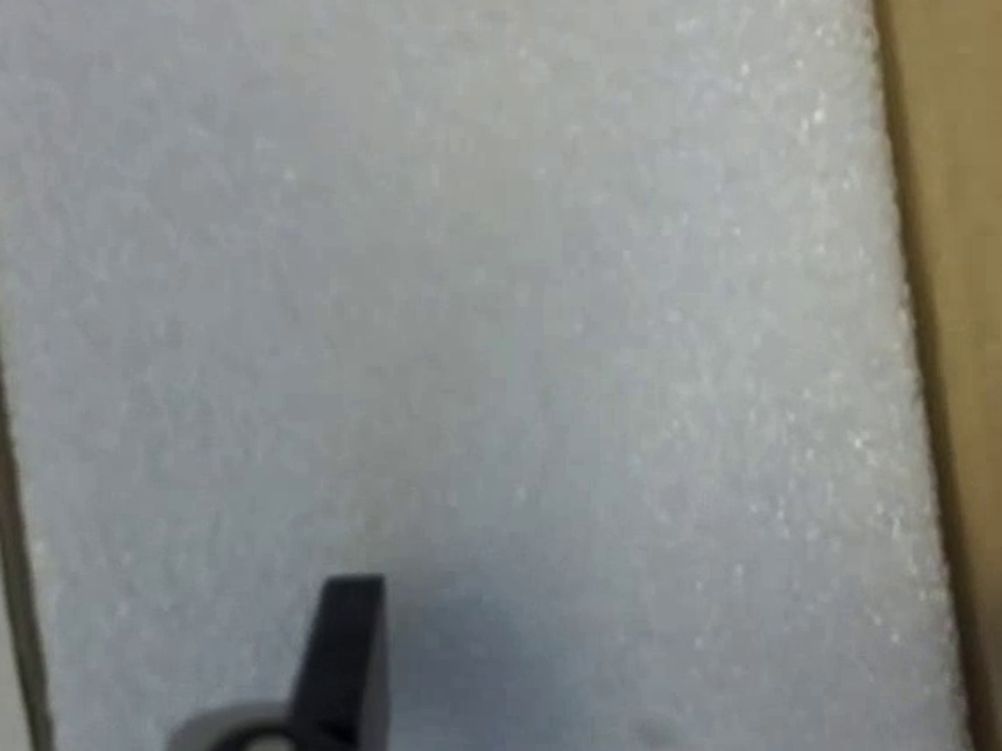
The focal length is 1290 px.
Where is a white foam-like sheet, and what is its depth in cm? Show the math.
Position in the image: (461, 284)
Edge pixels: (13, 432), (908, 309)
Span in pixels = √((908 − 13)² + (432 − 309)²) = 903 px
Actual span ≈ 11.9 cm
Depth = focal length × actual span ÷ span in pixels = 1290 × 11.9 ÷ 903 = 17.0 cm
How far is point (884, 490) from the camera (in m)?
0.167
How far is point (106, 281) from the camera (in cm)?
17.2
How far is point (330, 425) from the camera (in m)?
0.172
